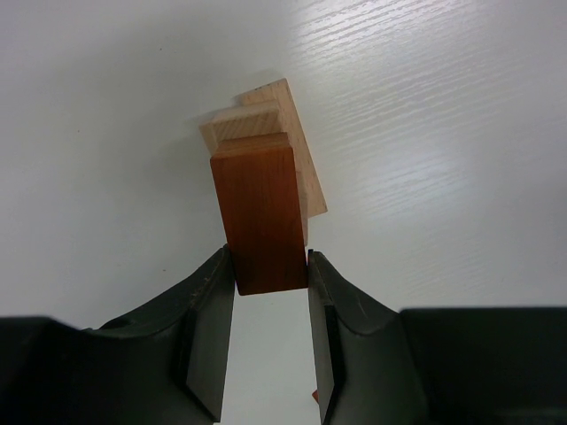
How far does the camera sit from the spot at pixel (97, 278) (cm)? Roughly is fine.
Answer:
23 cm
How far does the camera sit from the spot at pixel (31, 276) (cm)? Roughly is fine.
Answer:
23 cm
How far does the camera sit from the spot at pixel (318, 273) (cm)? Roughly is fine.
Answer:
11 cm
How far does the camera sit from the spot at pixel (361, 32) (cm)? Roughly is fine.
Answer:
17 cm
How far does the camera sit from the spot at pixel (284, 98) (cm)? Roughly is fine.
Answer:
17 cm
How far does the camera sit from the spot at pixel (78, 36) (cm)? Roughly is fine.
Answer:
17 cm
